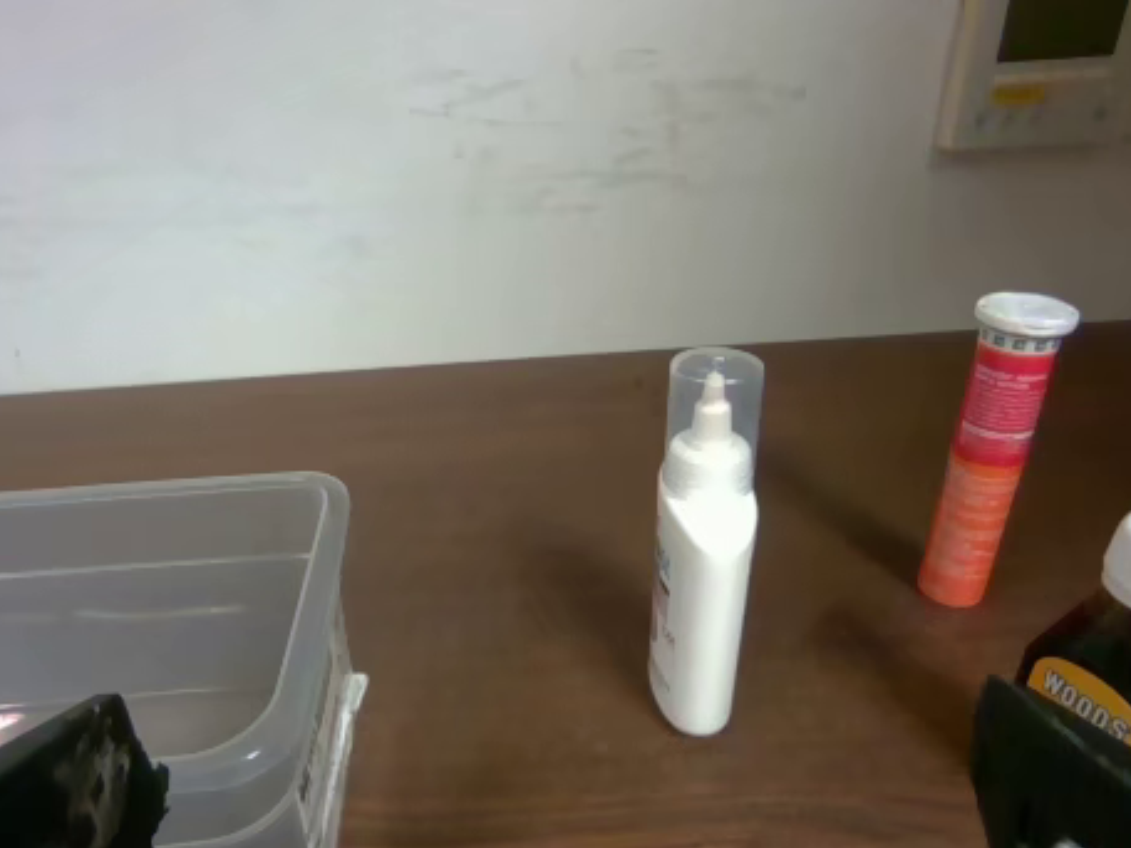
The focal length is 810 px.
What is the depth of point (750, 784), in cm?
28.3
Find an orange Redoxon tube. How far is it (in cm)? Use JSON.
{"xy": [1028, 321], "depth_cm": 29.3}
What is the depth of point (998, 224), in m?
0.594
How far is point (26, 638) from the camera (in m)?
0.311
